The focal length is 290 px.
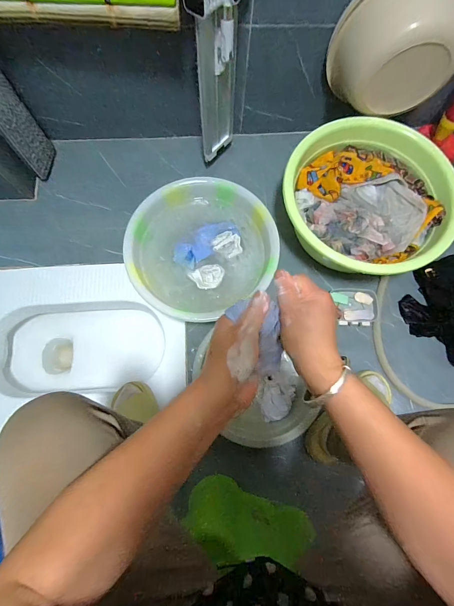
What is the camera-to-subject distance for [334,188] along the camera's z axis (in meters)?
0.720

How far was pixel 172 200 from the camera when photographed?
72.8 cm

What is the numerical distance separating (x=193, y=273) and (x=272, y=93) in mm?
552

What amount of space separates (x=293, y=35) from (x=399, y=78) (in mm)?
272

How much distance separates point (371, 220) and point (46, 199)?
0.883m

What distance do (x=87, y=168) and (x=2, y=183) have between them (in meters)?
0.217

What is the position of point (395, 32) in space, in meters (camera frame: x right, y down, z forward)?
(0.355, -0.568, 0.616)

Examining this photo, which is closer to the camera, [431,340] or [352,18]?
[352,18]

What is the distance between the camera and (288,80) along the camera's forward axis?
0.779 metres

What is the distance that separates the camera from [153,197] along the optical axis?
0.706 metres

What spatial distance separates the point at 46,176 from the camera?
82.3 cm

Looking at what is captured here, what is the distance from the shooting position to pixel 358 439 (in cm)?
26.1

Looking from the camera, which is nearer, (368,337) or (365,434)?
(365,434)

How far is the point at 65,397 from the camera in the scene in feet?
1.024

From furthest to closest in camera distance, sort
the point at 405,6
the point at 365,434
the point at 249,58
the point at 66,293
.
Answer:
1. the point at 66,293
2. the point at 249,58
3. the point at 405,6
4. the point at 365,434

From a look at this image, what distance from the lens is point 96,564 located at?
0.211 metres

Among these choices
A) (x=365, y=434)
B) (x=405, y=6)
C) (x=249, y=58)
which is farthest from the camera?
(x=249, y=58)

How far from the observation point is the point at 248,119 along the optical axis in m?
0.858

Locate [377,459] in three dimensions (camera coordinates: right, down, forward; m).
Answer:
(0.130, 0.135, 0.252)

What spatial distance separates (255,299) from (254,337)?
0.041 metres

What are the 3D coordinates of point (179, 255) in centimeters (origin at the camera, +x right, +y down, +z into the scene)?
(-11.8, -12.0, 73.3)

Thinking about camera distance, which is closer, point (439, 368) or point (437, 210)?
point (437, 210)

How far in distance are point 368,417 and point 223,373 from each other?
0.437 feet
